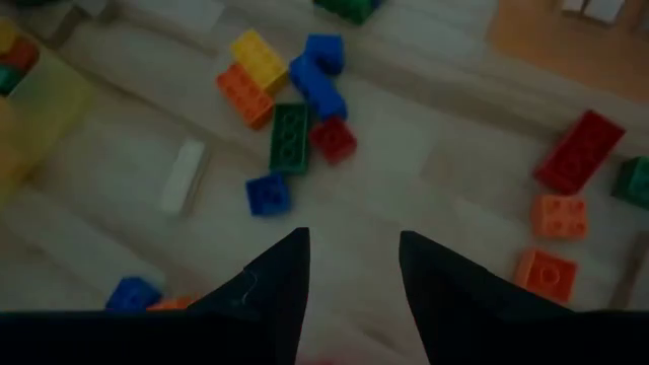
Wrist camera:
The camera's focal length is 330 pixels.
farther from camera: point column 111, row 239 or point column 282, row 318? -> point column 111, row 239
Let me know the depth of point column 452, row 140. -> around 296 mm
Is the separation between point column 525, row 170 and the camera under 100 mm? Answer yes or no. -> no
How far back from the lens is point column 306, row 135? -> around 293 mm
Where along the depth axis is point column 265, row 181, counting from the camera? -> around 289 mm
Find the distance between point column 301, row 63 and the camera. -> around 298 mm
